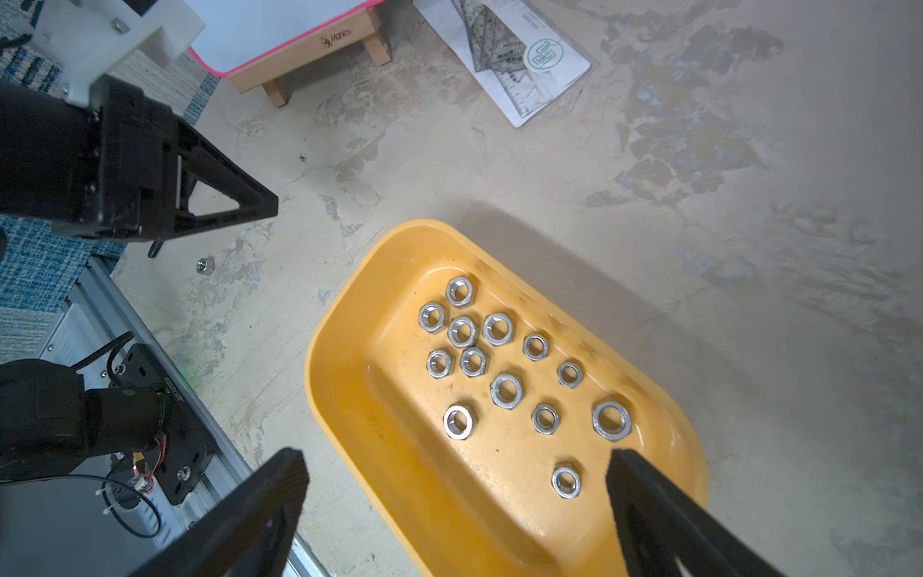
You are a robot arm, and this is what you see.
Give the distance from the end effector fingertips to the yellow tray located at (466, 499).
The gap is 18 cm.

